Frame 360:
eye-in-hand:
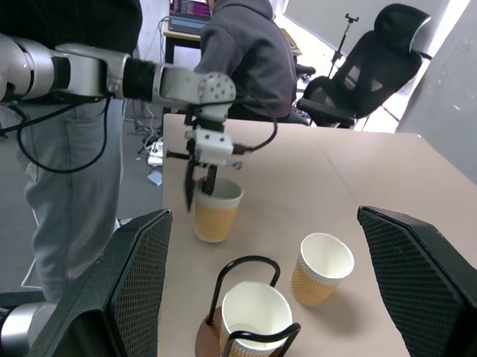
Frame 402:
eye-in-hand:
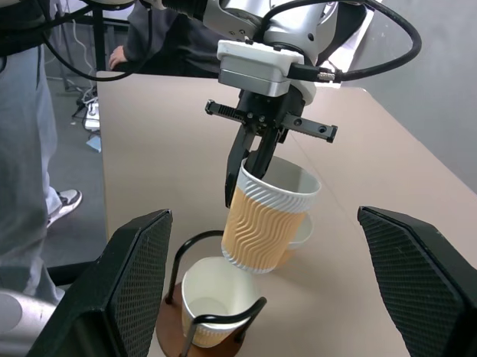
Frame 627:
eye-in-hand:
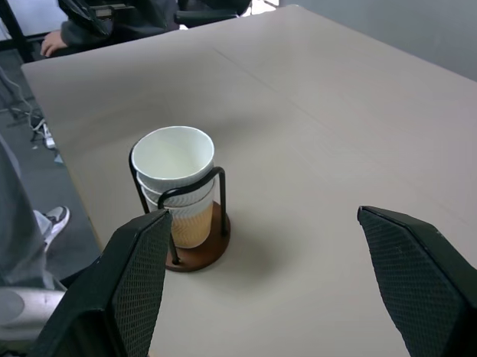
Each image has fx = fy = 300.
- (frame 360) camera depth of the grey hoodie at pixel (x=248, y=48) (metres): 1.03
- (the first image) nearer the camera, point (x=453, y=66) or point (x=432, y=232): point (x=432, y=232)
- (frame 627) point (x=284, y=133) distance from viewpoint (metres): 0.50
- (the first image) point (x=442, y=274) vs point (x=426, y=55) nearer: point (x=442, y=274)
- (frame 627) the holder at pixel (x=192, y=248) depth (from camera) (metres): 0.33
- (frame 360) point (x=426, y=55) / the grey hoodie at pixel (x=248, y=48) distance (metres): 0.66
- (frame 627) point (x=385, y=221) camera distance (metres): 0.09
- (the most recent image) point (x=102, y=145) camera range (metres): 0.47
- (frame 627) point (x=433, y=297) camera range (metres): 0.07
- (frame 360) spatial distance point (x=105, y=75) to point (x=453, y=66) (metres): 1.08
